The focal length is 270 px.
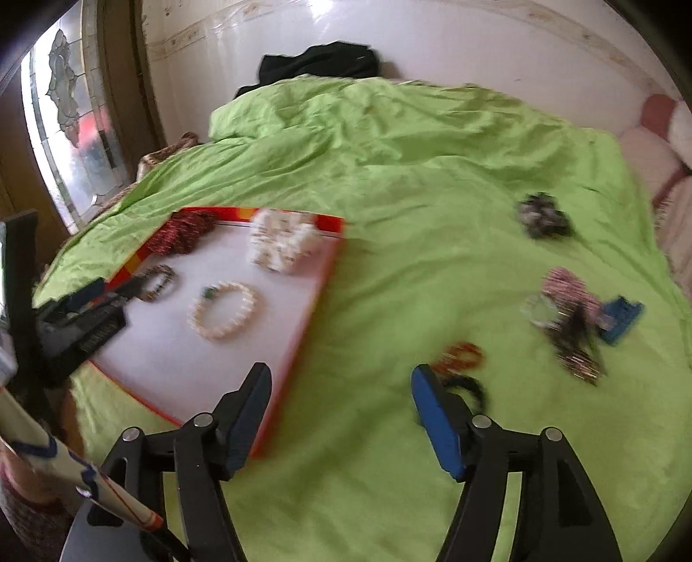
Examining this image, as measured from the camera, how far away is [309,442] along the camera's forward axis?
0.548ft

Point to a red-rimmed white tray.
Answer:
(319,281)

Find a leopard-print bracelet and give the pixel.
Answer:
[157,281]

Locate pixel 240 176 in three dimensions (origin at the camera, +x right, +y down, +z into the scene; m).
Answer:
(-0.192, -0.233, 0.442)

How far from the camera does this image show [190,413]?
0.177 meters

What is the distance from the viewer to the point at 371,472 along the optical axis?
155 millimetres

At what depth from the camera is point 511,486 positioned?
0.130 m

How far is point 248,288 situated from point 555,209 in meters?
0.454

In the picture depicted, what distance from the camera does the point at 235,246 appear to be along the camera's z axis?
0.309 meters

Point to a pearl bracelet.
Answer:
(224, 311)

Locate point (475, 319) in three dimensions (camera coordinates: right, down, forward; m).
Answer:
(0.130, 0.020, 0.234)

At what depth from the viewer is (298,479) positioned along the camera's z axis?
147 millimetres

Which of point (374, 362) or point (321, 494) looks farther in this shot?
point (374, 362)

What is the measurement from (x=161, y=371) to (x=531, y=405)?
33.3 cm

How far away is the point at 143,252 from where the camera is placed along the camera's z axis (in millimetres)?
289

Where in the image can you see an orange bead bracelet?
(460, 356)

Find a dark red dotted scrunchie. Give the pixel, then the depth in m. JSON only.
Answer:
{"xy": [181, 234], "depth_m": 0.291}

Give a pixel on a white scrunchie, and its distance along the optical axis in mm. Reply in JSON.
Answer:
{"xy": [283, 242], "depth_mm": 266}

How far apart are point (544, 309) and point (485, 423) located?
0.256 meters

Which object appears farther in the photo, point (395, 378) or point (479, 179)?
point (479, 179)

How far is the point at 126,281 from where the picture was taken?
6.96 inches

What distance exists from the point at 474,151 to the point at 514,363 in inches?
15.54
